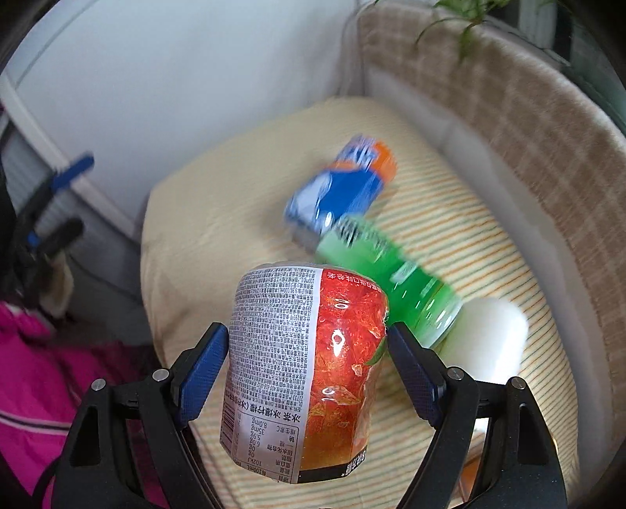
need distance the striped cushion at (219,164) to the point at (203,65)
Around 0.190 meters.
